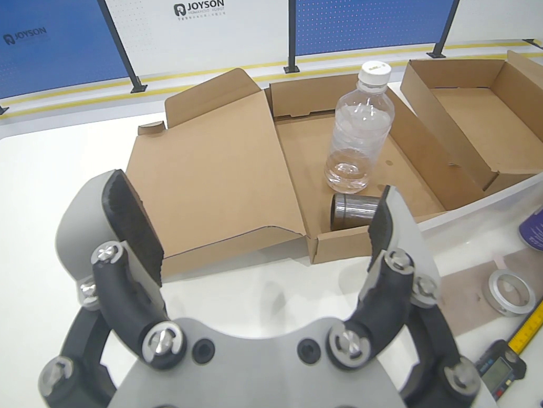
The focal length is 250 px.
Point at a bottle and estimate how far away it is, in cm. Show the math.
Location: (356, 139)
Endpoints: (334, 122), (389, 132)
Size in pixels = √((389 − 334)² + (132 − 122)²) = 56 px
Actual size ≈ 6.1 cm
Distance from the camera = focal length × actual size / size in pixels = 250 × 6.1 / 56 = 27.2 cm
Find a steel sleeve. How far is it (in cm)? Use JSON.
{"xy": [354, 211], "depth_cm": 29.6}
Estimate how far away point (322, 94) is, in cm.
47.8
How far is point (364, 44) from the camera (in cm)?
224.0
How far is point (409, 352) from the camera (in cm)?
23.8
